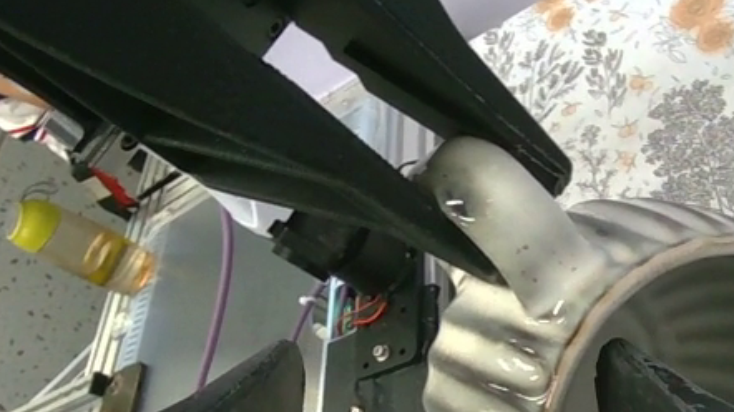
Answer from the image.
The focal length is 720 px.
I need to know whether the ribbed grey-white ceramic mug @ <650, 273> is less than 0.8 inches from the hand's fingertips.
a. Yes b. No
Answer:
b
